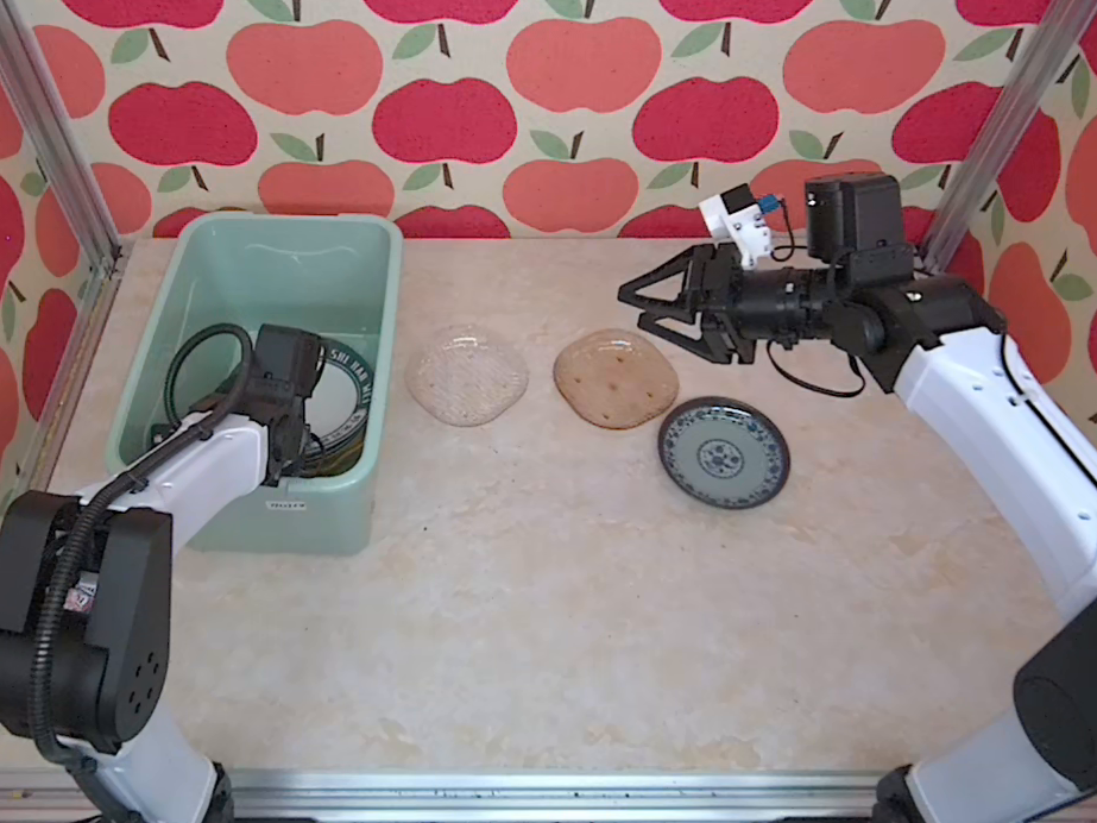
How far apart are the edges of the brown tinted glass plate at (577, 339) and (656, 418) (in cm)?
14.0
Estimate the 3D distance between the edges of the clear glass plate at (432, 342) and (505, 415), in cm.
13.6
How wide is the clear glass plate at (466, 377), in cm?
14.4
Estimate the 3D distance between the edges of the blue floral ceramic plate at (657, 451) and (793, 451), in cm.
15.5
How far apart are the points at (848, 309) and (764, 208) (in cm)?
16.6
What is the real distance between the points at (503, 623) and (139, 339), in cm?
47.6
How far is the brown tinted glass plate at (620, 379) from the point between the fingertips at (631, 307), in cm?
33.7
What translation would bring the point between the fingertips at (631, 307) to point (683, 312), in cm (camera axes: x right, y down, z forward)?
2.7, 0.6, -7.9
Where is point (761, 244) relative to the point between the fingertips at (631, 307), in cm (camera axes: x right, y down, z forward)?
10.4, -5.3, -3.2
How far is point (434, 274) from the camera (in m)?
1.208
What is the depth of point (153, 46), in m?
1.038
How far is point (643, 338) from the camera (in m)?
1.116
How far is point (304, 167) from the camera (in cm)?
116.8
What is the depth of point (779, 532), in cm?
96.1
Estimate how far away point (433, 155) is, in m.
1.172
